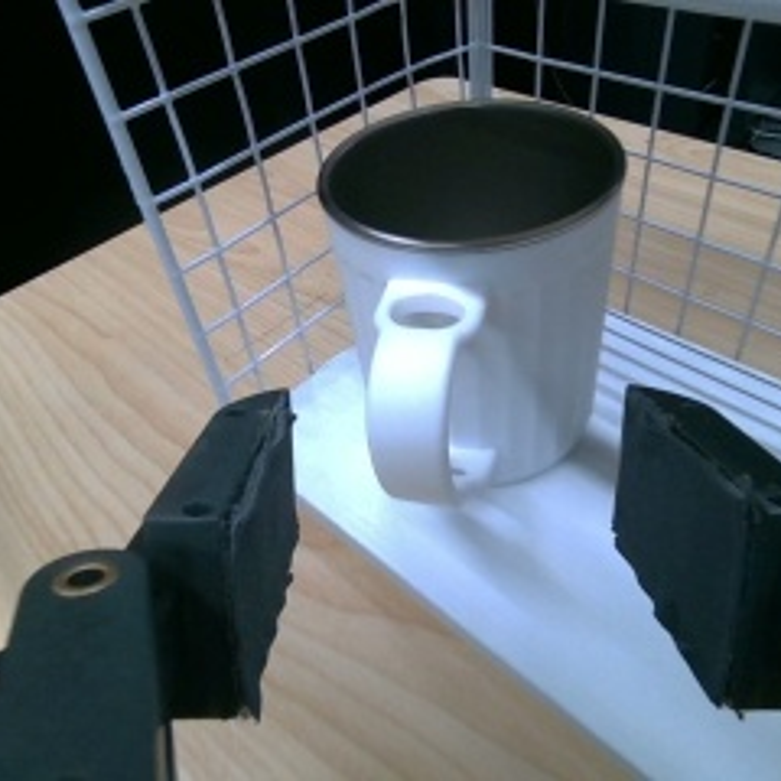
(1) Find the true width of the mug. I need it in centimetres.
Solution: approximately 7.4 cm
(2) distance from camera to the mug? I need it in centimetres.
Solution: approximately 24.5 cm
(3) Estimate the actual length of the mug. I need it in centimetres.
Solution: approximately 12.8 cm
